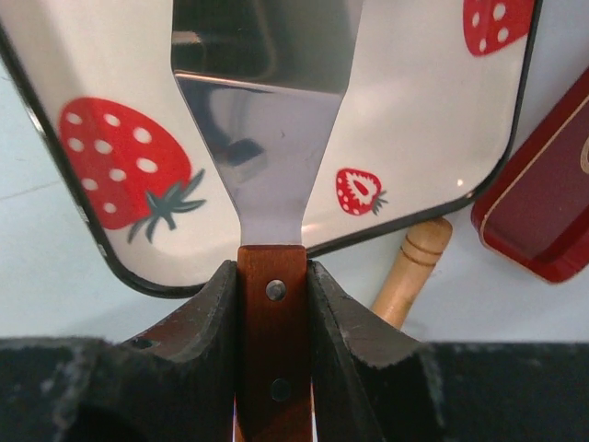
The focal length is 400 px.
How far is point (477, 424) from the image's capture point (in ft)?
0.105

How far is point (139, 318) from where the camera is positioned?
0.262 m

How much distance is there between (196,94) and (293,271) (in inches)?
2.49

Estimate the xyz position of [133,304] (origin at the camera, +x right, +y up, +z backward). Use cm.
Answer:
(-10.6, -5.5, -25.4)

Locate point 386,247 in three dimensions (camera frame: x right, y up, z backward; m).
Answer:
(0.070, -0.020, -0.305)

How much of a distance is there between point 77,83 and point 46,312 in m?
0.144

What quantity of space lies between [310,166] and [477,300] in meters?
0.324

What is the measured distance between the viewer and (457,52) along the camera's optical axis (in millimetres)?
235

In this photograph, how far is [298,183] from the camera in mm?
128

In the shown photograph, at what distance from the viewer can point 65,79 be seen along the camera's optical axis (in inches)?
6.80

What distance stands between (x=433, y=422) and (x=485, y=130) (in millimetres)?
273

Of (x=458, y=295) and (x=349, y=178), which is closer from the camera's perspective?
(x=349, y=178)

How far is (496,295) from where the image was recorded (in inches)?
15.51

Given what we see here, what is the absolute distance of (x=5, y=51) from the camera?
15.1 centimetres

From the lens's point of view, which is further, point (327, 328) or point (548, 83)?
point (548, 83)

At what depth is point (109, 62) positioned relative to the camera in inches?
6.94

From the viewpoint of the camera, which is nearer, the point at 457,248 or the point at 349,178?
the point at 349,178

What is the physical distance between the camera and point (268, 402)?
110 millimetres

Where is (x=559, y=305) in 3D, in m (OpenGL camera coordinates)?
(0.291, -0.093, -0.446)

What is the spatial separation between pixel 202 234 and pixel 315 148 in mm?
133

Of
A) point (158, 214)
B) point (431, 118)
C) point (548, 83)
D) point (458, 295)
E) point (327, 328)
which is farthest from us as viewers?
point (458, 295)

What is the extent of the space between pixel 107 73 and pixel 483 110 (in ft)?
0.736

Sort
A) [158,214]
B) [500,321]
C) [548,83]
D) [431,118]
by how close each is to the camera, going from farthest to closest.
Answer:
[500,321] → [548,83] → [431,118] → [158,214]
